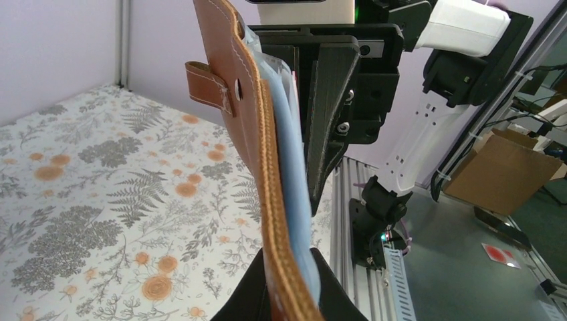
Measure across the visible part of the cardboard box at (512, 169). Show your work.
True span ~ 24.7 cm
Opposite edges: (484, 208), (535, 139)
Apparent span = sqrt((535 - 484)**2 + (208 - 139)**2) = 86 px
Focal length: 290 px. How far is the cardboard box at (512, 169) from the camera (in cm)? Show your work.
Distance from the camera = focal length * true span / apparent span = 290 * 24.7 / 86 = 83.3 cm
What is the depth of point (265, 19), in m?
0.161
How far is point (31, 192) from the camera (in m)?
0.473
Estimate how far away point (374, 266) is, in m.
0.573
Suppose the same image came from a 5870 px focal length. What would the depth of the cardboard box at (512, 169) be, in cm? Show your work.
Distance from the camera = focal length * true span / apparent span = 5870 * 24.7 / 86 = 1685.9 cm
